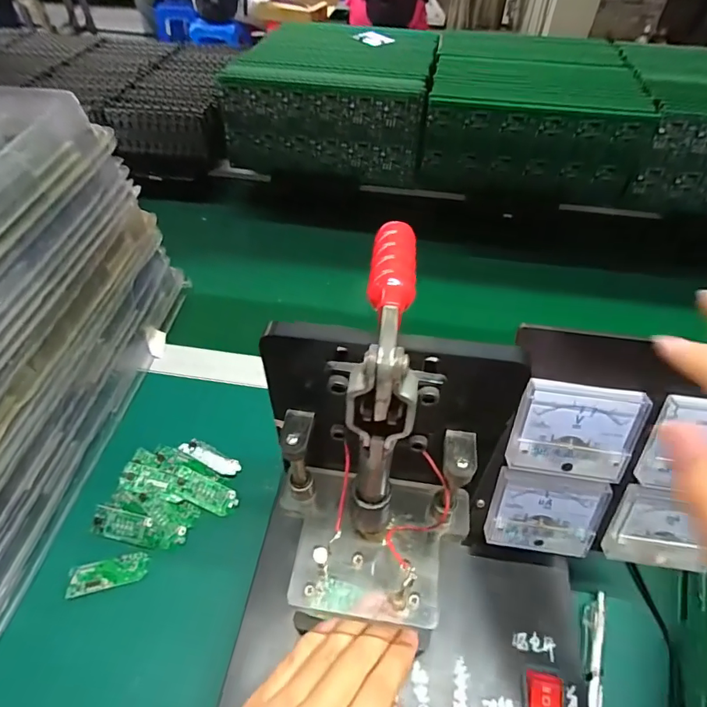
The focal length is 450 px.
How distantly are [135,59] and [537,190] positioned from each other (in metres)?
0.791

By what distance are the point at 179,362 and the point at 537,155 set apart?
56.8 cm

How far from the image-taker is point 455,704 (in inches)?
10.49

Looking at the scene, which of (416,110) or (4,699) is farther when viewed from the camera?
(416,110)

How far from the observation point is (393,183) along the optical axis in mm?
723

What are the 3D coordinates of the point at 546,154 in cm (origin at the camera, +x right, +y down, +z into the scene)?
(27.7, -28.6, 65.0)

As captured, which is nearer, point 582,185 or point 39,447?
point 39,447

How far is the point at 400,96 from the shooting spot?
639 mm

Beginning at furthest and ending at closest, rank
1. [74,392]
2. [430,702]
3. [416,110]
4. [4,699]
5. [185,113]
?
[185,113] → [416,110] → [74,392] → [4,699] → [430,702]

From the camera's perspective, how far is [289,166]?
73.4cm

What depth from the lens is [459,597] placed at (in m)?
0.419

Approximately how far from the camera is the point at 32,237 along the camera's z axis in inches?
13.29

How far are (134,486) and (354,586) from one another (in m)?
0.219

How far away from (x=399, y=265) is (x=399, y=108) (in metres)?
0.549

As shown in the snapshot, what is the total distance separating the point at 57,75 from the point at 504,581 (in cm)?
103.0

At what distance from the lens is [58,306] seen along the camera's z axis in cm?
37.3

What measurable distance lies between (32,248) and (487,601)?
0.474 m

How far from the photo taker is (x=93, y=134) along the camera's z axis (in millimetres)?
387

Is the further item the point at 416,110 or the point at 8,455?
the point at 416,110

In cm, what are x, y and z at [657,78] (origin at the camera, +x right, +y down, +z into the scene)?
(47.8, -43.3, 71.5)

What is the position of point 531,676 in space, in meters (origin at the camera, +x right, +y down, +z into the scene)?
(0.107, 0.195, 0.273)

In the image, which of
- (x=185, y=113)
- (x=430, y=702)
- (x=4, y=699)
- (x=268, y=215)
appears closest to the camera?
(x=430, y=702)

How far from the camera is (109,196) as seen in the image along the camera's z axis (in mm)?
416
